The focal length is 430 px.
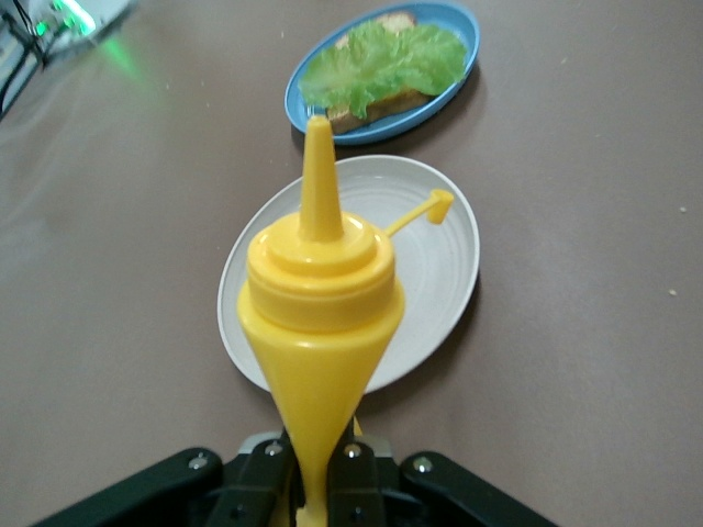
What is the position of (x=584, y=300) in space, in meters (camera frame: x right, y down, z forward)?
(0.138, 0.021, 0.254)

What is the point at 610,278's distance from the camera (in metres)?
0.255

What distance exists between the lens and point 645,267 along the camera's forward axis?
25.1 cm

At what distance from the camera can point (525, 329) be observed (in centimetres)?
25.7

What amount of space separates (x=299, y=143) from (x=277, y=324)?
0.362 meters

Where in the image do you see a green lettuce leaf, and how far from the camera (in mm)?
(385,55), 394 mm

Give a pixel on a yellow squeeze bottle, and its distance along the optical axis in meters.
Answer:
[321, 318], 0.101 meters

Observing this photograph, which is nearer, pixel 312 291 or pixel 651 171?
pixel 312 291

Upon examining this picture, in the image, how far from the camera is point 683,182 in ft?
0.883

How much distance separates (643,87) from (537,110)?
7.4 centimetres

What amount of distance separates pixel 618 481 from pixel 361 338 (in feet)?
0.599

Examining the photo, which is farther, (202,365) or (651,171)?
(202,365)

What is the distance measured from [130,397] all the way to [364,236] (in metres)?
0.320

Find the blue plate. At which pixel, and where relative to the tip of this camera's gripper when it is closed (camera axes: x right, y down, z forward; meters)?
[471,33], offset (0.119, -0.274, 0.225)

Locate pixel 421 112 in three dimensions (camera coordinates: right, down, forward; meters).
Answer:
(0.056, -0.127, 0.353)

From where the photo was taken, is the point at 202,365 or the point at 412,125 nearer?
the point at 202,365

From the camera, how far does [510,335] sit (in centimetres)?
25.9

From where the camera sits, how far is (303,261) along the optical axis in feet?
0.330

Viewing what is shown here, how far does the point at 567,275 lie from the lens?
26.6 cm

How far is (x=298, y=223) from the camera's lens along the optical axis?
0.109 m
